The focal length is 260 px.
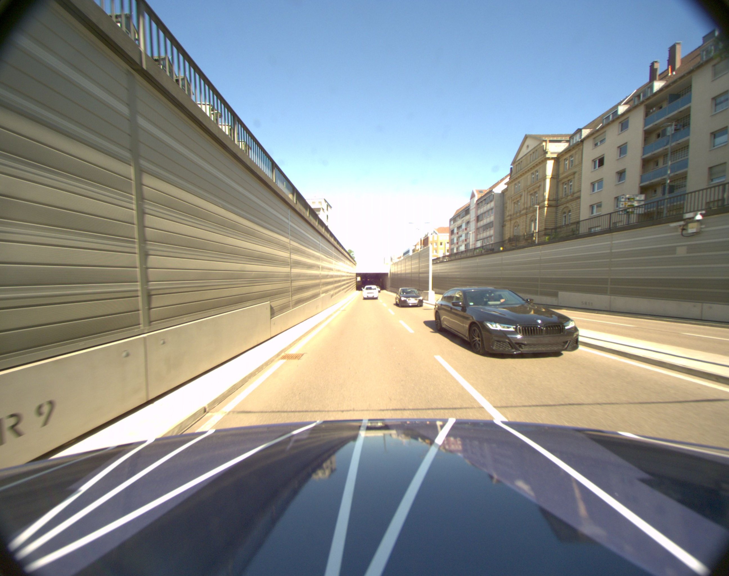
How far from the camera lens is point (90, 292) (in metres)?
2.56

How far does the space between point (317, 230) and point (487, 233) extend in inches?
2140

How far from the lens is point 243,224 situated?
572cm

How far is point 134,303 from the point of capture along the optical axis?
3027 millimetres

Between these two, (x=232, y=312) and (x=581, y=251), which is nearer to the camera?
(x=232, y=312)

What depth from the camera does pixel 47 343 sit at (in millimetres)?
2207

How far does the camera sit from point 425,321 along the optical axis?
11.7 m

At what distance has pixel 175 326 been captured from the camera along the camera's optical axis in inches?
145

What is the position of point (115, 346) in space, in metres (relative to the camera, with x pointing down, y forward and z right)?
(0.60, 2.81, -2.75)

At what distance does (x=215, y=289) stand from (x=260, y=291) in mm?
1892

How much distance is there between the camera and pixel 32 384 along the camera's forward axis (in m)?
2.09

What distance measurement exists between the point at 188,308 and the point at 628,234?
65.1 ft

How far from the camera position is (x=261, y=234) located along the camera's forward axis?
6691mm

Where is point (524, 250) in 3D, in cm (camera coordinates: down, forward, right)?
(-364, 2294, 1426)

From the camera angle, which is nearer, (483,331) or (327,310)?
(483,331)

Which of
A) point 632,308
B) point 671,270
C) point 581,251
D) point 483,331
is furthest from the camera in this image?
point 581,251

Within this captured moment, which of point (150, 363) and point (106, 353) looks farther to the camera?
point (150, 363)

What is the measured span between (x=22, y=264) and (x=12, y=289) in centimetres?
21

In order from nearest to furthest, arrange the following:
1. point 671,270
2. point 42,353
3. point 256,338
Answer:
point 42,353 → point 256,338 → point 671,270

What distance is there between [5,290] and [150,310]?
4.35 feet

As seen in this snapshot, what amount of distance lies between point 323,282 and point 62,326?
13459 mm

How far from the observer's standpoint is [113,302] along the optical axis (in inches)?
110

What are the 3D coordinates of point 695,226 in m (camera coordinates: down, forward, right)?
(-2.71, 10.86, 13.99)
